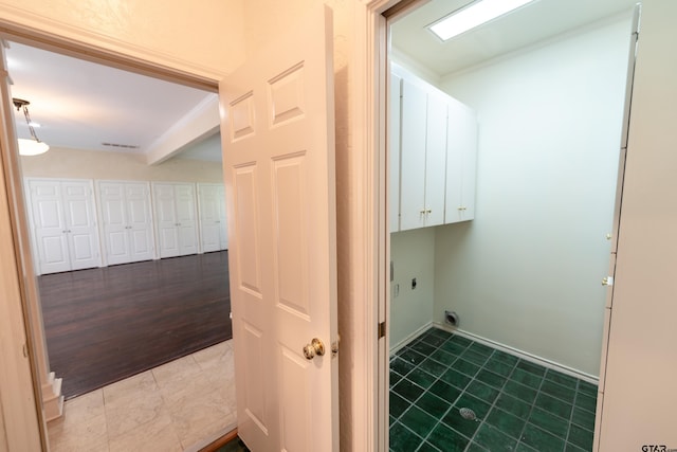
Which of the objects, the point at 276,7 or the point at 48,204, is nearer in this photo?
the point at 276,7

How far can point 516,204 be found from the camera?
2352 mm

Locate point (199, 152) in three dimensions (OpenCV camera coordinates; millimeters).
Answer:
(-3308, -1736, 6270)

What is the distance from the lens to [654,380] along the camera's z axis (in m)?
0.92

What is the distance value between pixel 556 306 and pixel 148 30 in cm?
323

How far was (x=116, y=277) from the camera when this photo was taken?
5.12 meters

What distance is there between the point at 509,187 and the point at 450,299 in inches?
49.4

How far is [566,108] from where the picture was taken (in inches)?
81.1

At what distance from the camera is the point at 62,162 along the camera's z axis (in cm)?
536

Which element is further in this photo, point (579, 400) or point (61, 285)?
point (61, 285)

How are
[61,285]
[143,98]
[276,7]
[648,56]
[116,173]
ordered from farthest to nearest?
[116,173], [61,285], [143,98], [276,7], [648,56]

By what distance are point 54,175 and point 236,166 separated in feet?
21.7

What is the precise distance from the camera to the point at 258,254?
1.20 meters

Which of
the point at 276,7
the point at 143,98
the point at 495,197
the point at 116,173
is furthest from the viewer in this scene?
the point at 116,173

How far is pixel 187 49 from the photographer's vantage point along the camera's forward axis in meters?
1.22

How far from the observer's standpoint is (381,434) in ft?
3.51

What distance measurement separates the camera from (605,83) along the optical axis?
6.21 ft

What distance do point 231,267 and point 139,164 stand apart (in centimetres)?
651

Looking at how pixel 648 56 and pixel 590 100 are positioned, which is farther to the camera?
pixel 590 100

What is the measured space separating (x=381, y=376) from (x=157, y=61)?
5.31ft

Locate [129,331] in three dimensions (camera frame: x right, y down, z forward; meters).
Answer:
(-2.35, 1.19, 2.96)

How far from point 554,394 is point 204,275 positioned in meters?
5.43

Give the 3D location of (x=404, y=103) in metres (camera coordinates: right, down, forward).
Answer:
(0.44, -0.81, 1.75)
